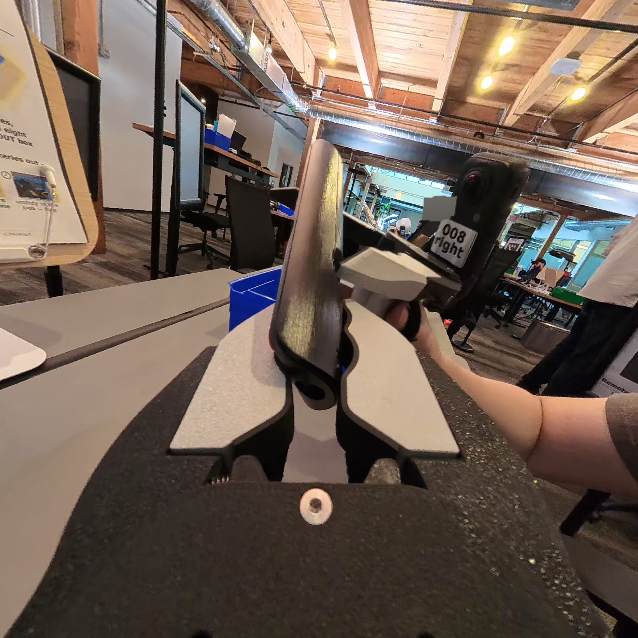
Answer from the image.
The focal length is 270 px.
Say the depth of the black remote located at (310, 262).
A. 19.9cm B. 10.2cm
B.
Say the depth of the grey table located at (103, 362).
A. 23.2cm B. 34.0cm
B.
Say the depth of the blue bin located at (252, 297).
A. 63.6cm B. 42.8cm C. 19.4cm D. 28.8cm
B.
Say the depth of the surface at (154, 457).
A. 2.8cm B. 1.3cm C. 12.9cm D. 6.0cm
D.
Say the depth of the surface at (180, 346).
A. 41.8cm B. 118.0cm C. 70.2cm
A.
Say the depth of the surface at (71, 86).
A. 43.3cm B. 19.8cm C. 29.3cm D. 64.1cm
D.
